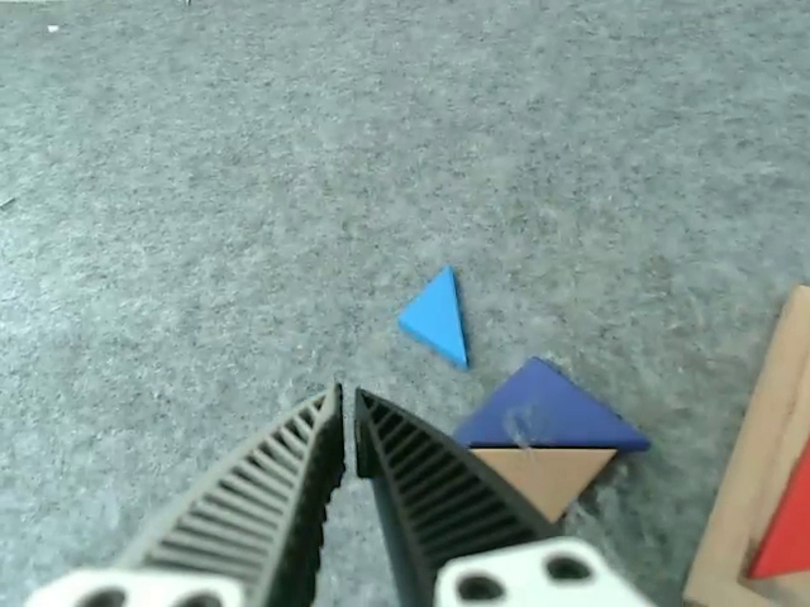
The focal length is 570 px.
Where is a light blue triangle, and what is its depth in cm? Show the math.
Pixel: (437, 320)
Opposite edges: (401, 325), (462, 316)
Span in pixels = √((462 − 401)² + (325 − 316)²) = 62 px
Actual span ≈ 2.5 cm
Depth = focal length × actual span ÷ span in pixels = 570 × 2.5 ÷ 62 = 23.0 cm
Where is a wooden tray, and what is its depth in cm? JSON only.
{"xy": [747, 507], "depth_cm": 16.6}
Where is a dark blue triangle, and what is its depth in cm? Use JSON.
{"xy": [547, 410], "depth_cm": 19.1}
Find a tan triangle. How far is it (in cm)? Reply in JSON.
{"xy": [547, 474], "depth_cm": 17.8}
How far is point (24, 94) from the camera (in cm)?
38.9
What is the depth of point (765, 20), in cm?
28.8
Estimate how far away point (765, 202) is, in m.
0.237
